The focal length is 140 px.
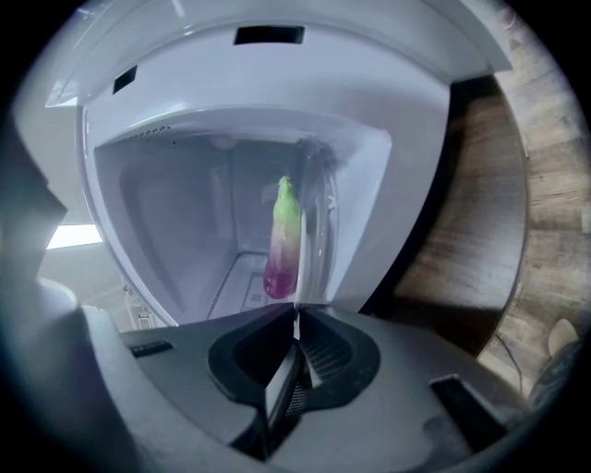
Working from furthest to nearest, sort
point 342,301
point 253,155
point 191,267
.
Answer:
point 253,155 → point 191,267 → point 342,301

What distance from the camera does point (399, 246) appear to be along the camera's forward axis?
66 mm

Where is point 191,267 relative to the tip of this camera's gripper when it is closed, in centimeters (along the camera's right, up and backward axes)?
(-15.5, -0.1, -7.6)

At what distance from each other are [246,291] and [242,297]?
0.02 meters

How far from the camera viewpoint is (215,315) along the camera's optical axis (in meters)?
0.21

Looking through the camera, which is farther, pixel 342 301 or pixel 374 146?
pixel 342 301

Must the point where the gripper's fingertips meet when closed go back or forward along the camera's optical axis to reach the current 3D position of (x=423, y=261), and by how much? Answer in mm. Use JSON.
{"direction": "back", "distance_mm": 39}

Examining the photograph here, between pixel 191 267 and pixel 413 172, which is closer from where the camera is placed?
pixel 413 172

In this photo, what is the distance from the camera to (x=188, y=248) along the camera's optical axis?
0.18 meters

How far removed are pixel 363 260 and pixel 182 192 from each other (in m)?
0.21

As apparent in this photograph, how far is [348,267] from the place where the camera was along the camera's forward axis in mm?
74

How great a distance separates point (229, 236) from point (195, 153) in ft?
0.68

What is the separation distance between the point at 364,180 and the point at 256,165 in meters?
0.26

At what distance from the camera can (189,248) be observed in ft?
0.59

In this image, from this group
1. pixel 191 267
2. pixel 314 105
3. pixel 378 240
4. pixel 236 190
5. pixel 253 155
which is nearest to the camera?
pixel 314 105

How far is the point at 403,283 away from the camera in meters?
0.08

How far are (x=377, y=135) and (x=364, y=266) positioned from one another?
0.07m

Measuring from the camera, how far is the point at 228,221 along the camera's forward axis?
0.31 metres

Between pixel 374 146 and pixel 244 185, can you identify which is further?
pixel 244 185

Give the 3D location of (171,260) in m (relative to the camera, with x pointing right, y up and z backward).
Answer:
(-0.154, -0.035, -0.136)

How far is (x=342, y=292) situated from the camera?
0.279ft

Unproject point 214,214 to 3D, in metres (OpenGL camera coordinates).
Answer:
(-0.160, 0.036, -0.250)

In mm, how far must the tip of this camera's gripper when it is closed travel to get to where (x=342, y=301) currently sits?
43

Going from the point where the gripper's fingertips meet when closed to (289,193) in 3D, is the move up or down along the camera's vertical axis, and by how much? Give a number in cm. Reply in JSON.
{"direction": "up", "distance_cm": 8.9}

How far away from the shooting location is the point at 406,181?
0.05 metres

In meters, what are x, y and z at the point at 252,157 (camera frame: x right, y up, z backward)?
(-0.089, 0.154, -0.257)

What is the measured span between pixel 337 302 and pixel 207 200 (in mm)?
246
